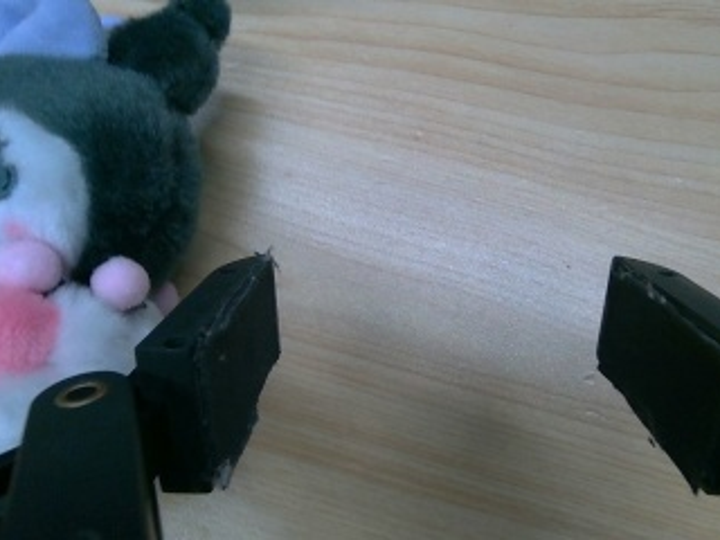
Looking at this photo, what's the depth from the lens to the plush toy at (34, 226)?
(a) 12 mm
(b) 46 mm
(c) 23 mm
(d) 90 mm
d
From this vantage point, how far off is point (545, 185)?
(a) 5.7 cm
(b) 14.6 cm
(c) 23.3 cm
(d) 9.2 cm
b
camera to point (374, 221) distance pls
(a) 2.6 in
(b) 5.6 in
b
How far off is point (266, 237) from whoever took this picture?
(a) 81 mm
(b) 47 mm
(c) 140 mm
c
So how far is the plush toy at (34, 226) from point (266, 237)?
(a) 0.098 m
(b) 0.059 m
b
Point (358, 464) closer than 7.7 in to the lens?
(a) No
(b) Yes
b
